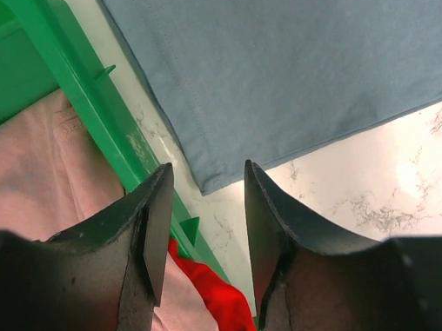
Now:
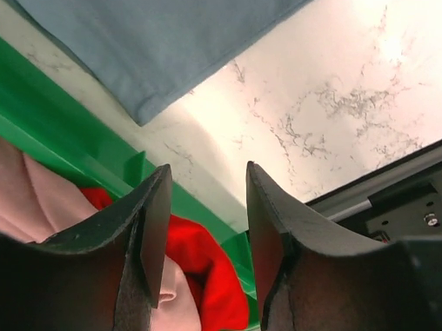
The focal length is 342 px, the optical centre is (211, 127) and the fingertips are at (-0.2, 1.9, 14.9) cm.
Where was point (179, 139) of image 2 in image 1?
[227, 214]
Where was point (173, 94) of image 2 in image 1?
[238, 176]
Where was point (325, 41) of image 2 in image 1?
[368, 162]
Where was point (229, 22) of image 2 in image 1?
[297, 131]
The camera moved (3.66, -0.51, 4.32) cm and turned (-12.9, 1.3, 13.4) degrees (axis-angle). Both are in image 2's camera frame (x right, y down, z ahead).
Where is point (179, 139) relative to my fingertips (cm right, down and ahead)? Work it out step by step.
In image 1: (227, 214)
Lens distortion: small
Without the rotation = (227, 214) rotated by (12.9, -1.3, -13.4) degrees = (229, 131)
Disparity in x = 229 - 179 = 50 px
Pixels from centre = 229 - 211 = 18 px
Depth = (focal length * move right - pixels from centre * move ahead) / disparity = (342 * 3.66 - 18 * 4.32) / 50 = (1251.72 - 77.76) / 50 = 1173.96 / 50 = 23.5 cm
Right of the camera = (x - centre x) * depth / focal length = (179 - 211) * 23.5 / 342 = -2.2 cm
Down from the camera = (y - centre y) * depth / focal length = (139 - 127) * 23.5 / 342 = 0.8 cm
From the fingertips = (right, down, depth) - fingertips = (-2.2, 0.8, 23.5) - (-0.2, 1.9, 14.9) = (-2.0, -1.1, 8.6) cm
Between the fingers? no
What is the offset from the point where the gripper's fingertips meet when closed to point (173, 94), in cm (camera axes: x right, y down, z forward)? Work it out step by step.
In image 1: (238, 176)
Lens distortion: small
Without the rotation = (238, 176) rotated by (12.9, -1.3, -13.4) degrees = (232, 93)
Disparity in x = 232 - 173 = 59 px
Pixels from centre = 232 - 211 = 21 px
Depth = (focal length * move right - pixels from centre * move ahead) / disparity = (342 * 3.66 - 21 * 4.32) / 59 = (1251.72 - 90.72) / 59 = 1161 / 59 = 19.7 cm
Right of the camera = (x - centre x) * depth / focal length = (173 - 211) * 19.7 / 342 = -2.2 cm
Down from the camera = (y - centre y) * depth / focal length = (94 - 127) * 19.7 / 342 = -1.9 cm
From the fingertips = (right, down, depth) - fingertips = (-2.2, -1.9, 19.7) - (-0.2, 1.9, 14.9) = (-2.0, -3.8, 4.8) cm
Between the fingers? no
